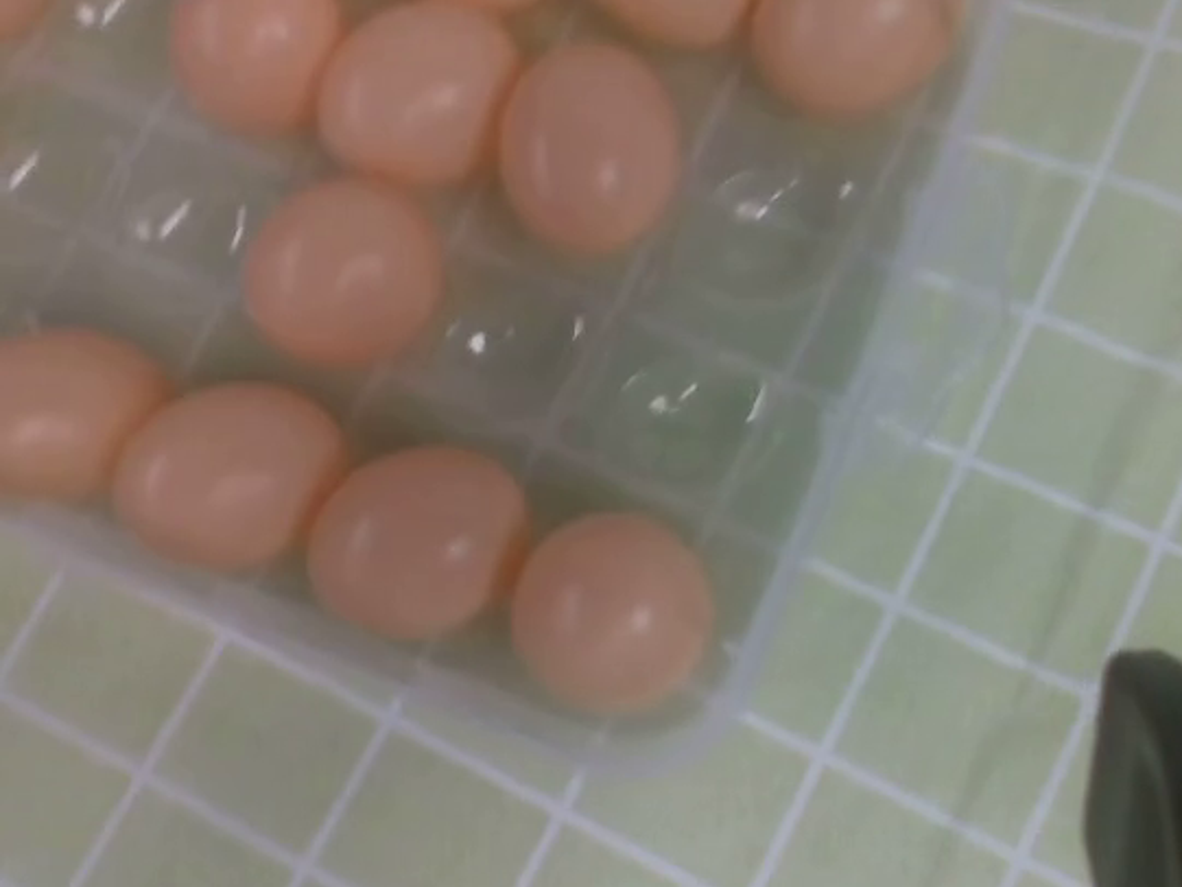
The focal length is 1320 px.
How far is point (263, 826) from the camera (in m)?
0.320
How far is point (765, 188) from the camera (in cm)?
34.0
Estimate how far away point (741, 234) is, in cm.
33.8
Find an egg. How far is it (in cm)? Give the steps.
Location: (226, 479)
Edges: (170, 558), (280, 390)
Size in the image = √((280 − 170)² + (558 − 390)²) = 201 px
True size ≈ 4.6 cm
Depth = focal length × true size / size in the image = 1320 × 4.6 / 201 = 30.2 cm
